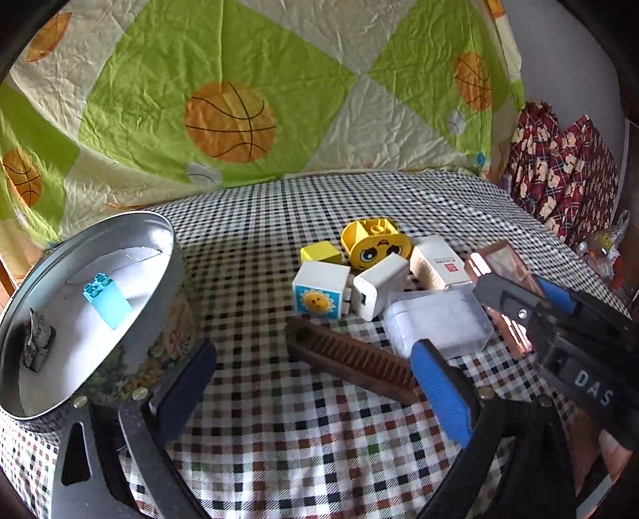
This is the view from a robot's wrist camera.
1. In this photo, with respect to the blue block at pixel 105,300, does the yellow face block at pixel 377,244 appear left or right?
Right
2. camera fixed. does the white box at pixel 439,261 move left or right to get centred horizontally?
Left
3. In terms of the image's left and right, which way does the blue block at pixel 105,300 go to reach the small yellow block at pixel 321,252?
Right
4. Answer farther or closer: relative to the camera, which way must the brown comb move to reach the small yellow block at pixel 321,252?
Farther
